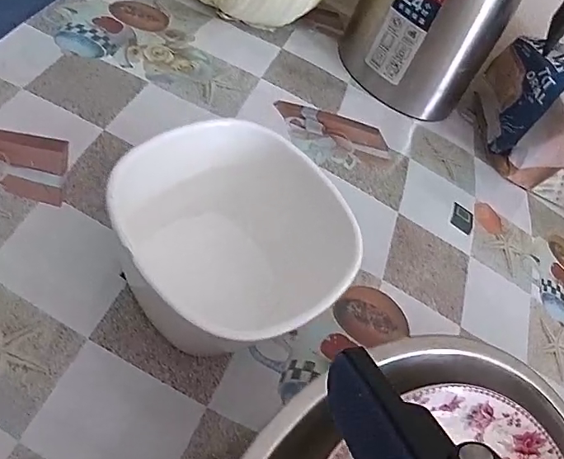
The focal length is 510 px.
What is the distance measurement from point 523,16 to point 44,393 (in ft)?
1.747

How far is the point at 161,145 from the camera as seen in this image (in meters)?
0.231

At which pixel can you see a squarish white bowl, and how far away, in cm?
(232, 235), 28.7 cm

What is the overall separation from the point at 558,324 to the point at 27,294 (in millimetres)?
381

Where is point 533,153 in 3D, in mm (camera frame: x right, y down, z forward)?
(222, -61, 396)

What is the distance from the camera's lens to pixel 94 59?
33.5 centimetres

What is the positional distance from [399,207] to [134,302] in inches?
7.94

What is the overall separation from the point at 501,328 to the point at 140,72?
319mm

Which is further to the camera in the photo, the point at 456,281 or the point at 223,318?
the point at 456,281

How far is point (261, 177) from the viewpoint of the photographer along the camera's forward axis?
0.881ft

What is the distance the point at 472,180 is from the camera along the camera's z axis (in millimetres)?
414

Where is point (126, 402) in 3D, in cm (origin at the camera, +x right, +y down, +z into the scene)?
(-6.9, 8.1, 21.7)

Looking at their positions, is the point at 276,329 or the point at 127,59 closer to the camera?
the point at 276,329

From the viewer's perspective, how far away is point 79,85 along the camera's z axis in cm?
31.5

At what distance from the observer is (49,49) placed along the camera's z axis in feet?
1.066

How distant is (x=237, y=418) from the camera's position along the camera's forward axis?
0.234 m

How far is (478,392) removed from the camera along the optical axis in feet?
0.730

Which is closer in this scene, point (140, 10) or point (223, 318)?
point (223, 318)
